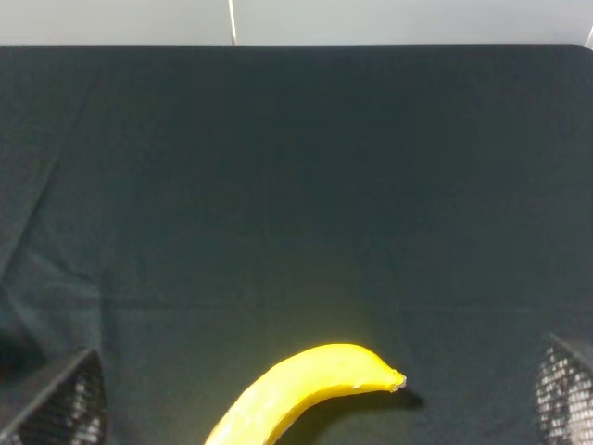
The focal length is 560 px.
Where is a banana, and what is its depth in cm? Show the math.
Position in the image: (326, 371)
Endpoints: (212, 430), (379, 358)
Span in the image = √((379 − 212)² + (430 − 358)²) = 182 px
Actual span ≈ 11.9 cm
Depth = focal length × actual span / span in the image = 560 × 11.9 / 182 = 36.6 cm
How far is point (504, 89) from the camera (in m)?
0.654
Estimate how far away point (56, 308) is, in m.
0.434
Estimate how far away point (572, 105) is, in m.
0.636
